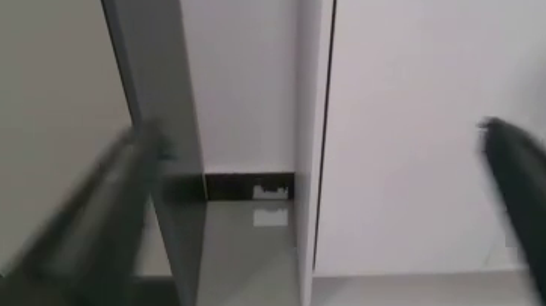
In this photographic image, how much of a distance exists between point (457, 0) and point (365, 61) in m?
0.07

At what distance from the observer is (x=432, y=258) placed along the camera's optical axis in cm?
54.2

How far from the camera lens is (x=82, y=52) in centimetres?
36.1

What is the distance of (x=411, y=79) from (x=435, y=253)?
0.24m

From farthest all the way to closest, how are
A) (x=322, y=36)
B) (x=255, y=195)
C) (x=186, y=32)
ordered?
(x=255, y=195)
(x=186, y=32)
(x=322, y=36)

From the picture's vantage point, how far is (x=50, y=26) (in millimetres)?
348

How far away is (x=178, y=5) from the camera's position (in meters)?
0.55

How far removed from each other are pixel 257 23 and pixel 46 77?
0.889 feet

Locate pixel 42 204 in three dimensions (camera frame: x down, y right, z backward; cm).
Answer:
(4.9, -21.7, -47.1)

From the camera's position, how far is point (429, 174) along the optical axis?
447 mm

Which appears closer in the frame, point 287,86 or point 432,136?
point 432,136

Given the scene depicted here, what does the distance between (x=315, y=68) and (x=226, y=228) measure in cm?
39.8

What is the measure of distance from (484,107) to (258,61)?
0.30 m

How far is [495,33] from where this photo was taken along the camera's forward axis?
1.145 feet

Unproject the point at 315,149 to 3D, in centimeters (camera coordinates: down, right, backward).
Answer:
(-0.3, 3.7, -42.0)

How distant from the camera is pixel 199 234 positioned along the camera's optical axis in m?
0.67

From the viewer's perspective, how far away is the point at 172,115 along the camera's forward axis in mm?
529

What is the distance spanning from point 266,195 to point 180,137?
23.0 cm

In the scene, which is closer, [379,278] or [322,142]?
[322,142]

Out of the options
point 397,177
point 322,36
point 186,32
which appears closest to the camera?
point 322,36

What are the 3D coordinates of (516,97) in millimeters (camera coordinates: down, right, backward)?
(-45, 196, -389)

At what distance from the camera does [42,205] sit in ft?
1.54
